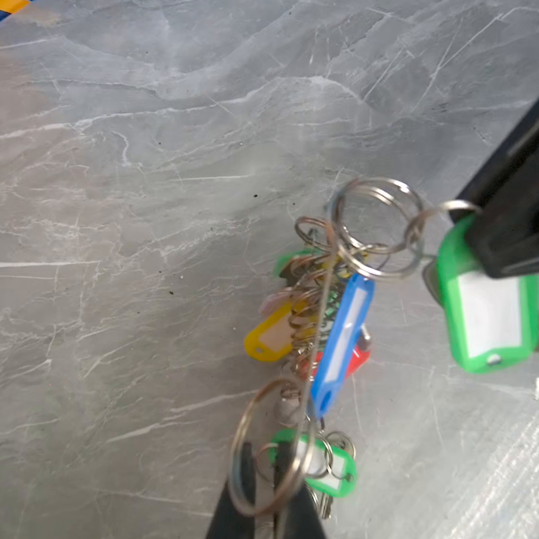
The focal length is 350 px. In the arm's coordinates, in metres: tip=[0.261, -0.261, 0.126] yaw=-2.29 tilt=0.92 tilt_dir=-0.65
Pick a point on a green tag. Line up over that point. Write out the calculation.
Green tag: at (493, 309)
Where the gripper would land: (281, 453)
Offset right in the picture ≈ 0.062 m
Offset up in the picture ≈ 0.033 m
Picture right, in the arm's axes = (cos(yaw), sin(yaw)) = (cos(-2.29), sin(-2.29)) = (-0.659, -0.752)
Picture up, in the arm's axes = (-sin(yaw), cos(yaw)) = (0.752, -0.659)
Move = offset right · picture right + offset up · picture up = 0.062 · (-0.659, -0.752) + 0.033 · (0.752, -0.659) = (-0.016, -0.068) m
Target = tip + move = (0.261, -0.261) + (-0.016, -0.068) = (0.245, -0.329) m
Distance to move = √((-0.016)² + (-0.068)²) = 0.070 m
Already lined up (within 0.02 m)? 0.070 ≥ 0.02, so no
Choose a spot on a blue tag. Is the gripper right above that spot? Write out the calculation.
Blue tag: at (358, 296)
Where the gripper would land: (281, 453)
Offset right in the picture ≈ 0.032 m
Offset up in the picture ≈ 0.045 m
Picture right, in the arm's axes = (cos(yaw), sin(yaw)) = (cos(-2.29), sin(-2.29)) = (-0.659, -0.752)
Picture up, in the arm's axes = (-sin(yaw), cos(yaw)) = (0.752, -0.659)
Move = offset right · picture right + offset up · picture up = 0.032 · (-0.659, -0.752) + 0.045 · (0.752, -0.659) = (0.013, -0.054) m
Target = tip + move = (0.261, -0.261) + (0.013, -0.054) = (0.274, -0.315) m
Distance to move = √(0.013² + (-0.054)²) = 0.056 m
Lined up (within 0.02 m)? 0.056 ≥ 0.02, so no
